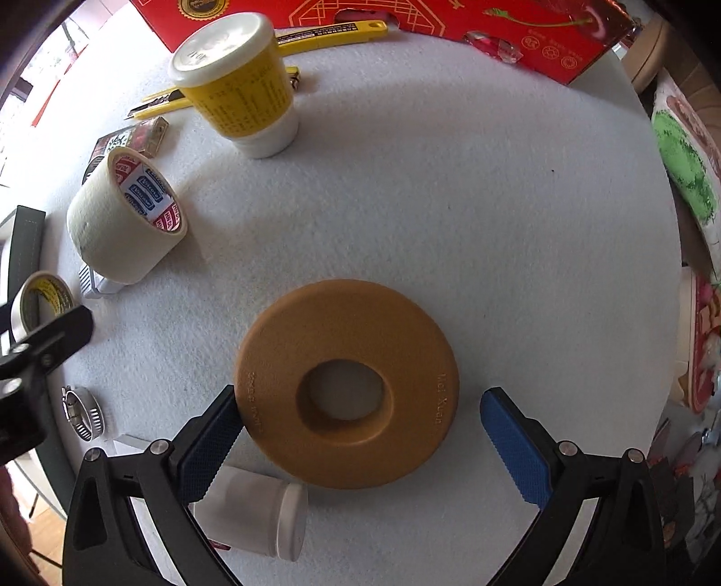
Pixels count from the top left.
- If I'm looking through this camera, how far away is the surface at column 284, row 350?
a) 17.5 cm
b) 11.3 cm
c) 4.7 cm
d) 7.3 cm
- b
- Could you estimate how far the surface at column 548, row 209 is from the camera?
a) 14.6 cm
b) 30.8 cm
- a
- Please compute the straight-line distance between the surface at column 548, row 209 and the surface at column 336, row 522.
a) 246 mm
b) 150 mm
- a
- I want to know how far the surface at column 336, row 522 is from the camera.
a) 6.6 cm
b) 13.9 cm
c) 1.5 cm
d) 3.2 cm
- b
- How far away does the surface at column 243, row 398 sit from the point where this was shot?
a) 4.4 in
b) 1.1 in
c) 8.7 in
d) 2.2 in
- a
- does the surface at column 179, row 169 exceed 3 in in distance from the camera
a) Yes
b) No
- a
